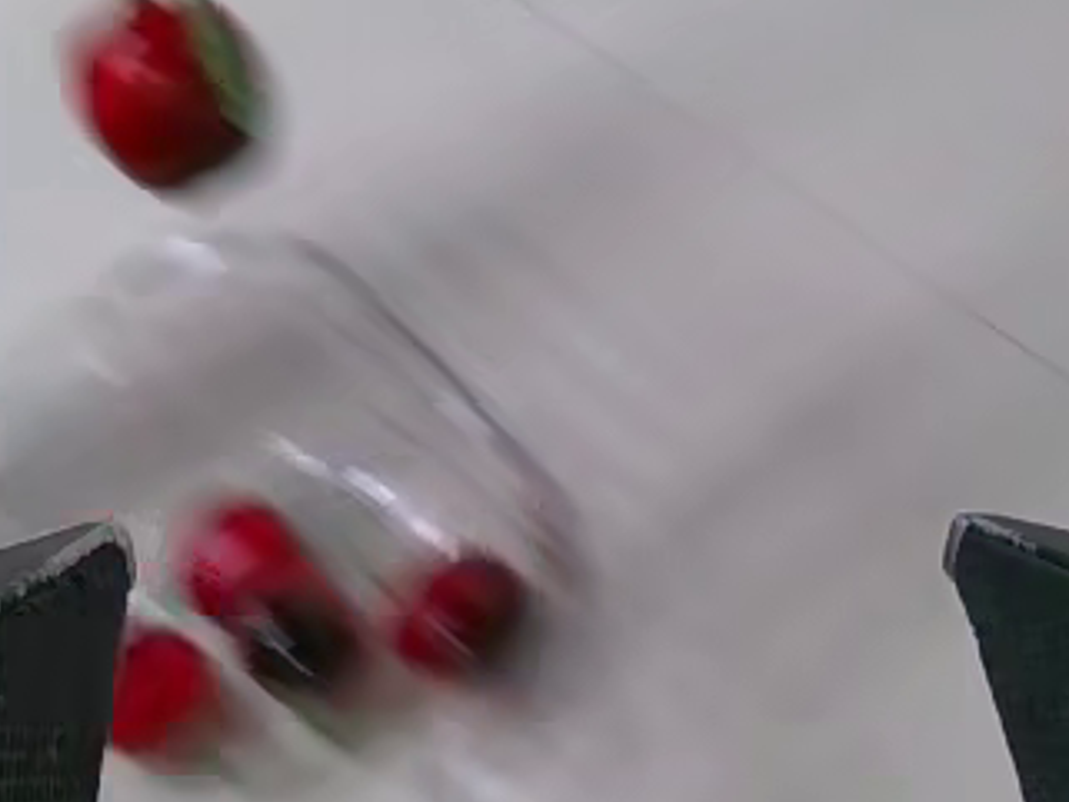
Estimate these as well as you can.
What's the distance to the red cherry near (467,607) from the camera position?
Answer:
The red cherry near (467,607) sits about 28.7 centimeters away.
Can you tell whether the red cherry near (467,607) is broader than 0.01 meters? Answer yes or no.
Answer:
yes
